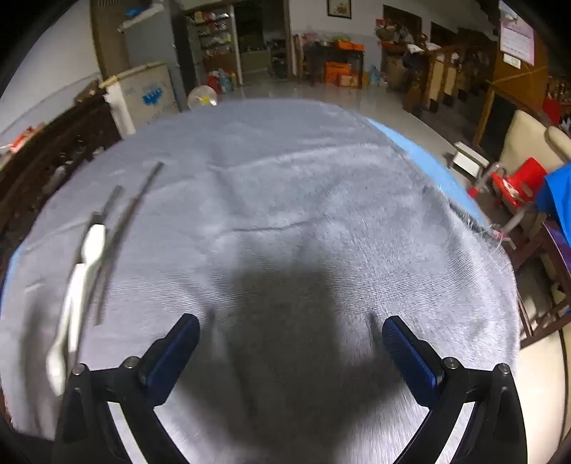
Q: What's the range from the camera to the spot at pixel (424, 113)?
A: 76.7 in
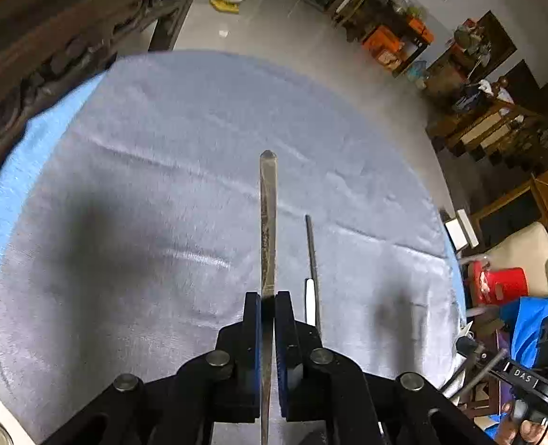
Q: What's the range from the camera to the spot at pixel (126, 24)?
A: 15.1 in
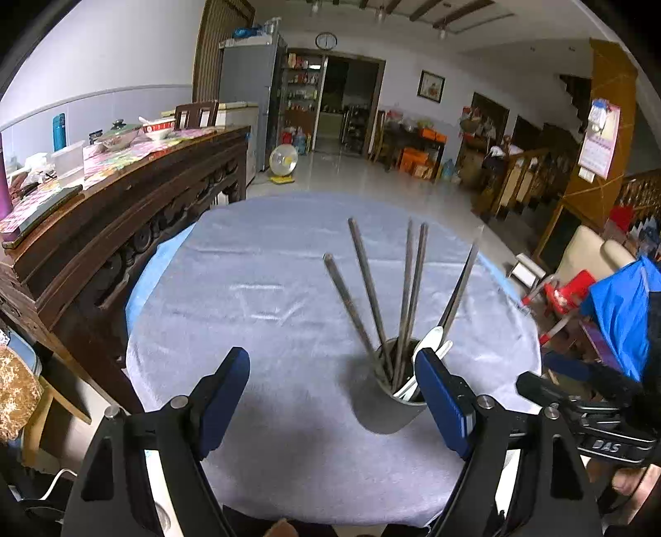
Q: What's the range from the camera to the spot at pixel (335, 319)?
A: 16.0 in
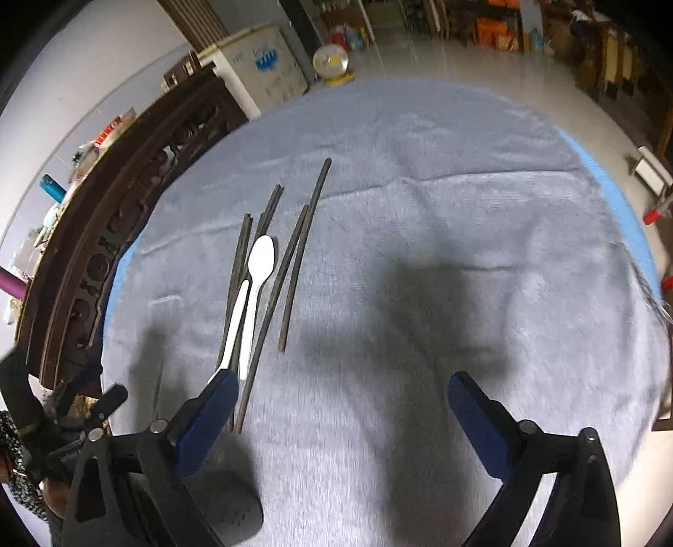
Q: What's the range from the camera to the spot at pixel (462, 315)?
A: 7.1 in
